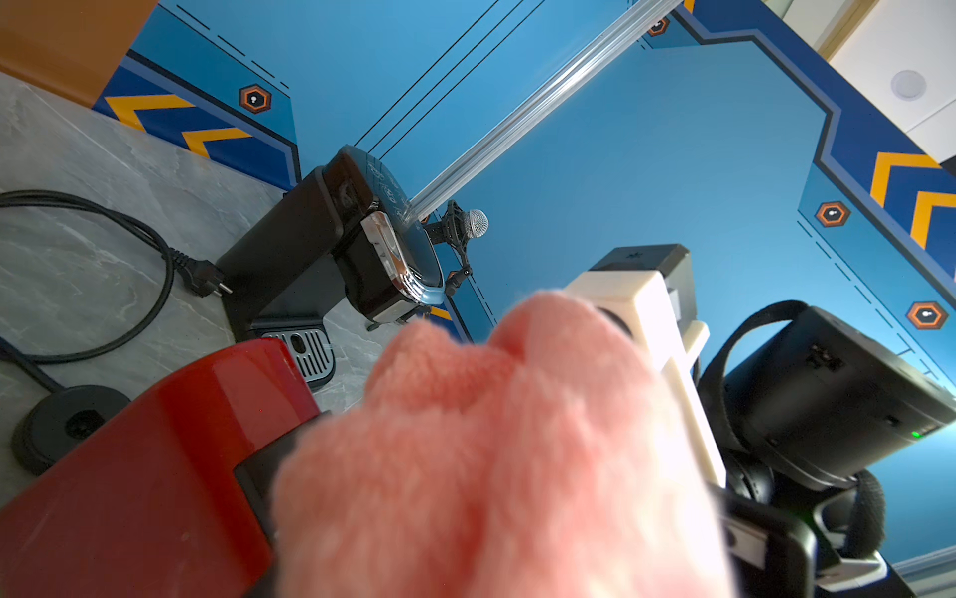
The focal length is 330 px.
Input: How much farther forward along the gripper's axis is the red machine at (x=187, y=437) than the fingertips?
Options: 0.6 inches | 5.2 inches | 2.5 inches | 1.2 inches
Output: 2.5 inches
Input: Where is the red machine left-right relative to the gripper fingers, and how far?
Options: right 5.8 inches | left 5.8 inches
Output: left 5.8 inches
